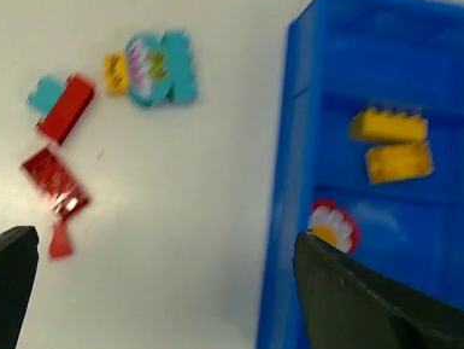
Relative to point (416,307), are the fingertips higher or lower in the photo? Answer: higher
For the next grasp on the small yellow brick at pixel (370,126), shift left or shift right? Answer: right
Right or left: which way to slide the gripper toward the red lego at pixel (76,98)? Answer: left
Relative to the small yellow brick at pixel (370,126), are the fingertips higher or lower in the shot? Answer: lower
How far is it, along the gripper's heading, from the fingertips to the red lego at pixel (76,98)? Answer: approximately 239 millimetres
